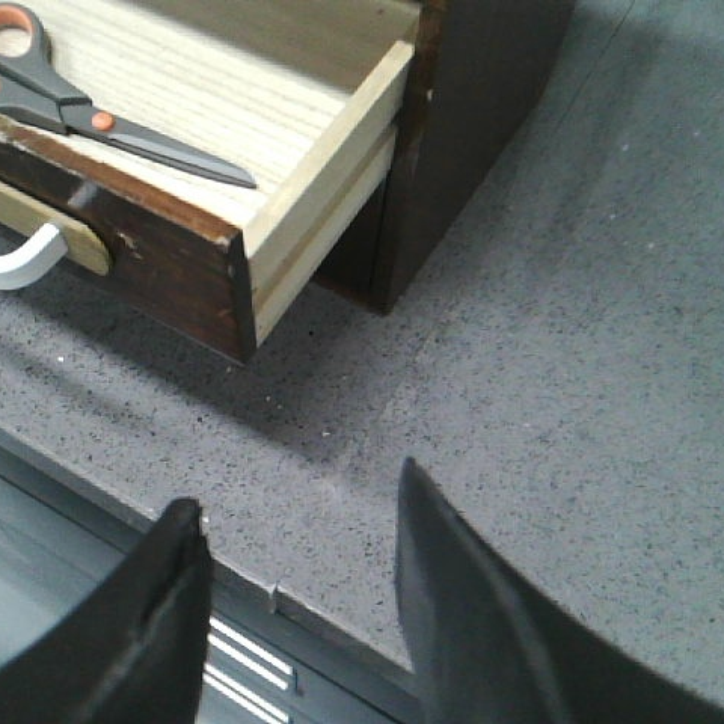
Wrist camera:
Question: From the camera's view, which side of the gripper, right or left, is opposite the side the scissors at (27, 91) is on?
Answer: Right.

Question: Say the scissors at (27, 91) is blown leftward. Does it drift toward the middle or the edge of the image?
Answer: The edge.

Question: From the camera's view, to sweep the white handle at (20, 267) away from the gripper, do you sweep to the left?
Answer: Yes.

